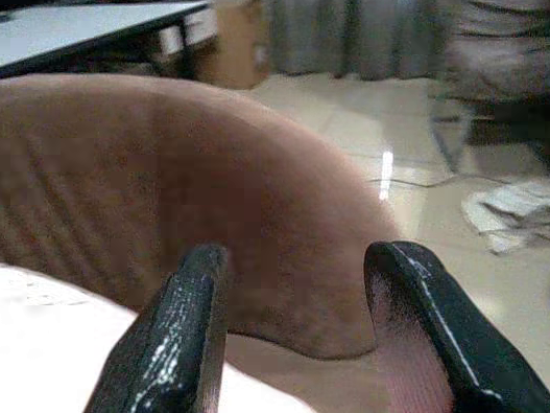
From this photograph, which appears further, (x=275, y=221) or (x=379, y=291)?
(x=275, y=221)

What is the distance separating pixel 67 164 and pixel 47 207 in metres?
0.054

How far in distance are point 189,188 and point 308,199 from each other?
5.54 inches

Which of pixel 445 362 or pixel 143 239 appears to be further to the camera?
pixel 143 239

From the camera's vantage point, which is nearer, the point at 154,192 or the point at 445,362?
the point at 445,362

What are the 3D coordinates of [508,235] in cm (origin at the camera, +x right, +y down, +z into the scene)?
(66.0, 8.3, 121.9)

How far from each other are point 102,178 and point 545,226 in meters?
1.197

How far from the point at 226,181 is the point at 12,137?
246 mm

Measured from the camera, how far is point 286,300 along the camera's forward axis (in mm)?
496

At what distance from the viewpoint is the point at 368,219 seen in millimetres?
464

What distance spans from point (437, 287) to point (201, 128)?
452 millimetres

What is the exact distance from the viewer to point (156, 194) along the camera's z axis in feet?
1.654

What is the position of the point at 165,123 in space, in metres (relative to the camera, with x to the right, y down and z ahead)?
(-0.130, -0.097, 0.505)

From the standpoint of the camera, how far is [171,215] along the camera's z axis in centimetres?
50.7

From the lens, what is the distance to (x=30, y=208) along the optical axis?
0.471 meters

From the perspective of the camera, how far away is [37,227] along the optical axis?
473 mm

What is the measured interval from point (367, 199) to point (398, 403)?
40.1cm

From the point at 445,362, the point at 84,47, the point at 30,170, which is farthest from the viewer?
the point at 84,47

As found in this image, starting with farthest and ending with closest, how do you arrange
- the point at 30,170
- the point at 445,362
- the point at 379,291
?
the point at 30,170 > the point at 379,291 > the point at 445,362

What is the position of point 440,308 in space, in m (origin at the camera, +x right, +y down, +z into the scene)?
(0.027, 0.016, 0.069)

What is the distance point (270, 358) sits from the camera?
0.520 metres

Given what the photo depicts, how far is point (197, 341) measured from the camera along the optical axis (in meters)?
0.063

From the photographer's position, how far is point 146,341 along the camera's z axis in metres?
0.062
